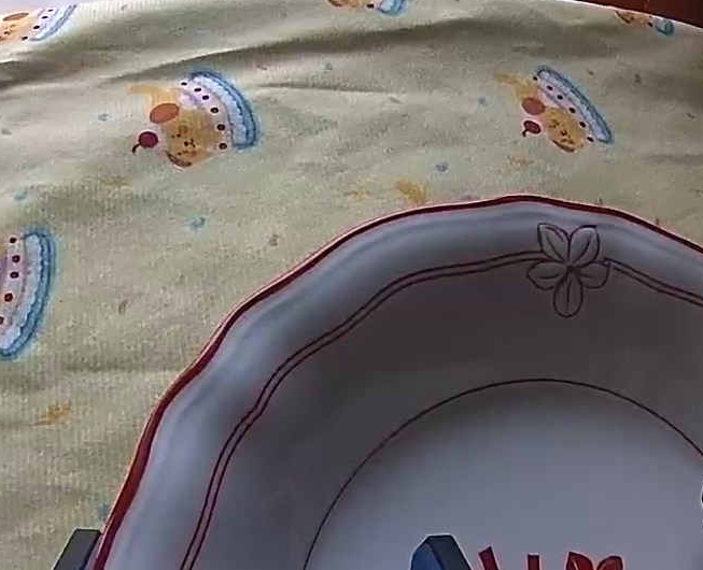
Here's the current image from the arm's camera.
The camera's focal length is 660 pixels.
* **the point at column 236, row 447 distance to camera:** 108 millimeters
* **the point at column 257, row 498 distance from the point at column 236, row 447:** 10 millimeters
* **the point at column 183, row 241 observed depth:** 164 millimeters
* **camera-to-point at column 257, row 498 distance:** 110 millimeters
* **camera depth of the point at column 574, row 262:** 138 millimeters
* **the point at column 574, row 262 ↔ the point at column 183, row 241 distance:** 94 millimeters
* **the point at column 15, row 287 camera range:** 150 millimeters
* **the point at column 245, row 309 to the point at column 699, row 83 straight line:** 213 millimeters
